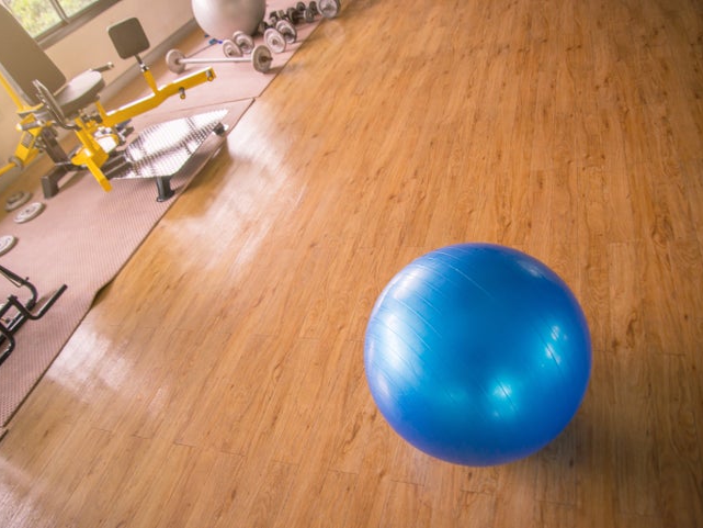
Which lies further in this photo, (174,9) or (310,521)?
(174,9)

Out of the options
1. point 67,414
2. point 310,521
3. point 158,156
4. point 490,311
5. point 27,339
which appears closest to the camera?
point 490,311

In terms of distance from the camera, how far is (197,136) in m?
3.16

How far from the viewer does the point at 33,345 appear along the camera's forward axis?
222 cm

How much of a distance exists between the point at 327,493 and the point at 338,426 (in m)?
0.21

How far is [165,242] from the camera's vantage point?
8.48ft

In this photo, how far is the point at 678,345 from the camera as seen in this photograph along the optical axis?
4.77ft

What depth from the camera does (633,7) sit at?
123 inches

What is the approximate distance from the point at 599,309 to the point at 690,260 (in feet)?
1.28

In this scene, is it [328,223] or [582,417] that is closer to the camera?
[582,417]

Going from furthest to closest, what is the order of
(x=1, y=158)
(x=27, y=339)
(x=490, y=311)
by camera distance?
(x=1, y=158), (x=27, y=339), (x=490, y=311)

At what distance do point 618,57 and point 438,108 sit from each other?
108cm

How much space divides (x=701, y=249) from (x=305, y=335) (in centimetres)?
150

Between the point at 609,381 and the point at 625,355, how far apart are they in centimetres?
11

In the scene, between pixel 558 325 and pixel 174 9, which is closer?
pixel 558 325

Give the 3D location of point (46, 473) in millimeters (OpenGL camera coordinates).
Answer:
(-1123, -772, -1713)

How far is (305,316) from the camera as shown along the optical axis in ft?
6.33

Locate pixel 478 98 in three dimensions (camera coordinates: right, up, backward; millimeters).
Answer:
(774, 1008, -2814)

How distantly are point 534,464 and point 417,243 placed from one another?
1025mm

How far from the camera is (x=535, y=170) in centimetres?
221

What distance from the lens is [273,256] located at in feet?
7.38

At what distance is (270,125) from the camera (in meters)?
3.23

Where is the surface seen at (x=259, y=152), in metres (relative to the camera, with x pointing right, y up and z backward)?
(-0.60, 0.73, -3.02)
